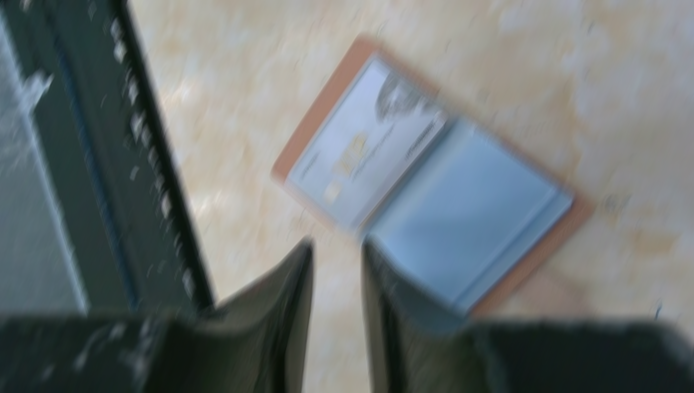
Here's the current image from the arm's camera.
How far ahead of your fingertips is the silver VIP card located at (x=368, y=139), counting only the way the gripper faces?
Looking down the gripper's axis, the fingertips are behind the silver VIP card located at (x=368, y=139) by 3.1 in.

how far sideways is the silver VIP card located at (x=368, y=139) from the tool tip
Lining my fingers up with the silver VIP card located at (x=368, y=139) takes a sideways move of 0.7 in to the right.

